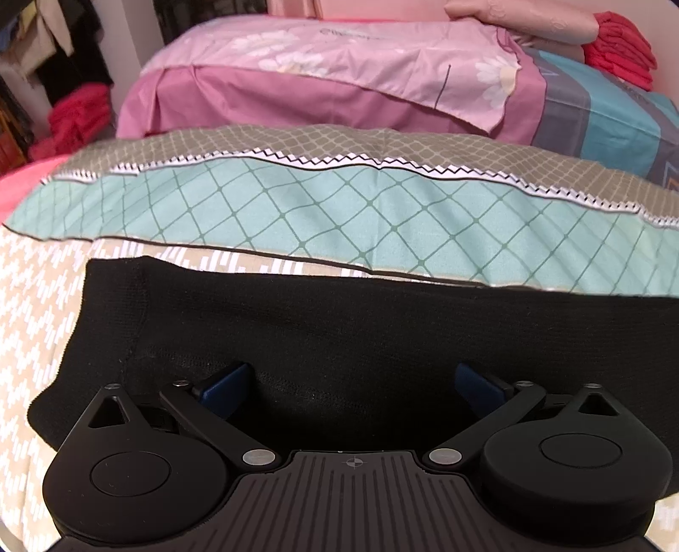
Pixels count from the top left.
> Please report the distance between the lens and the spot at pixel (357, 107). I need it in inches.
22.8
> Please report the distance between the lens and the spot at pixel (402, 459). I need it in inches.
2.4
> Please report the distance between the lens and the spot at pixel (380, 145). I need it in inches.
9.3
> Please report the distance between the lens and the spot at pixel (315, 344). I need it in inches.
5.9
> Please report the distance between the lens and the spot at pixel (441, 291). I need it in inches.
6.5
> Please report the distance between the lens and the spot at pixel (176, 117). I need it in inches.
24.8
